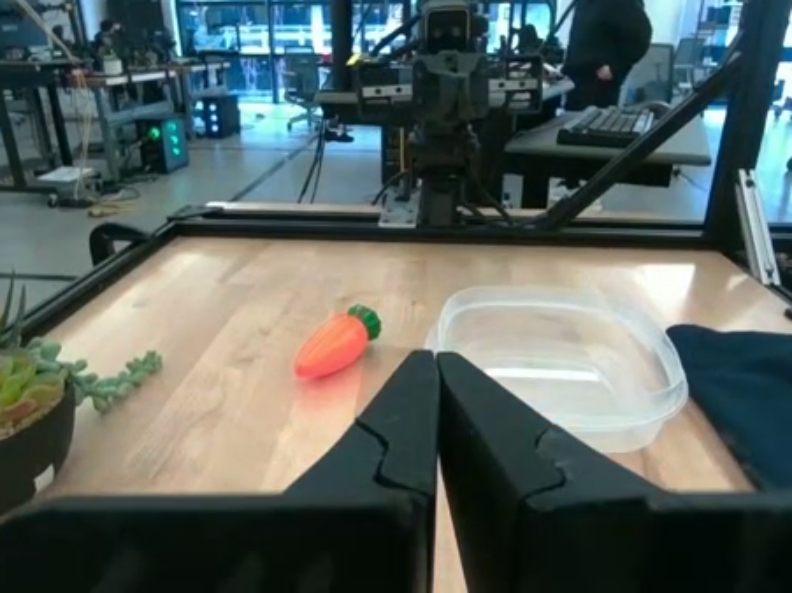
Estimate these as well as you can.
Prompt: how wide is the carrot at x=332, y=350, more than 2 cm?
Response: Yes.

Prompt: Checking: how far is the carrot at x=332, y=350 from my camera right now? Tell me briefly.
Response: 44.8 cm, roughly.

